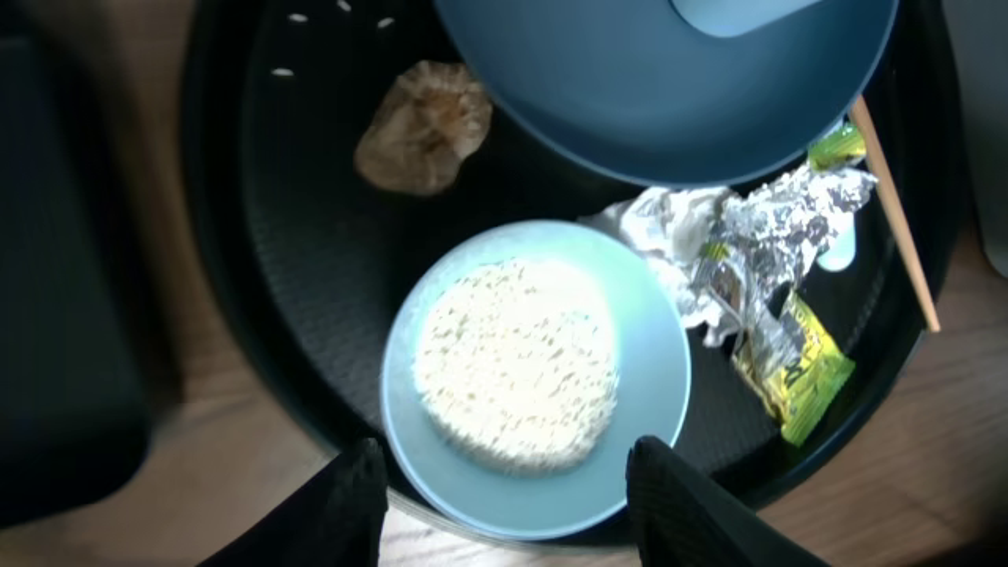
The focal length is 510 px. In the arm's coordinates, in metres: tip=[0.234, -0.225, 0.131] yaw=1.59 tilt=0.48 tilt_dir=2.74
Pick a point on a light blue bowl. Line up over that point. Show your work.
Light blue bowl: at (512, 506)
Spot straight below the gripper: (443, 355)
Gap right in the picture: about 0.026 m
Gap up in the picture: about -0.058 m
Picture right, in the arm's axes = (cos(yaw), sin(yaw)) = (cos(1.59), sin(1.59)) = (-0.019, 1.000)
Picture up, in the arm's axes = (-sin(yaw), cos(yaw)) = (-1.000, -0.019)
Move = gap right * picture right + gap up * picture up = 0.026 * (-0.019, 1.000) + (-0.058) * (-1.000, -0.019) = (0.058, 0.027) m
New position = tip + move = (0.234, -0.225) + (0.058, 0.027) = (0.292, -0.198) m
Length of the move = sqrt(0.058^2 + 0.027^2) = 0.064 m
Lined up before the move (within 0.02 m)? 0.064 >= 0.02, so no
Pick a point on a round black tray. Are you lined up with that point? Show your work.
Round black tray: at (320, 246)
Spot straight below the gripper: (443, 355)
Gap right in the picture: about -0.051 m
Gap up in the picture: about 0.047 m
Picture right, in the arm's axes = (cos(yaw), sin(yaw)) = (cos(1.59), sin(1.59)) = (-0.019, 1.000)
Picture up, in the arm's axes = (-sin(yaw), cos(yaw)) = (-1.000, -0.019)
Move = gap right * picture right + gap up * picture up = -0.051 * (-0.019, 1.000) + 0.047 * (-1.000, -0.019) = (-0.046, -0.052) m
New position = tip + move = (0.234, -0.225) + (-0.046, -0.052) = (0.188, -0.277) m
Length of the move = sqrt((-0.046)^2 + (-0.052)^2) = 0.069 m
Lined up (within 0.02 m)? 0.069 >= 0.02, so no
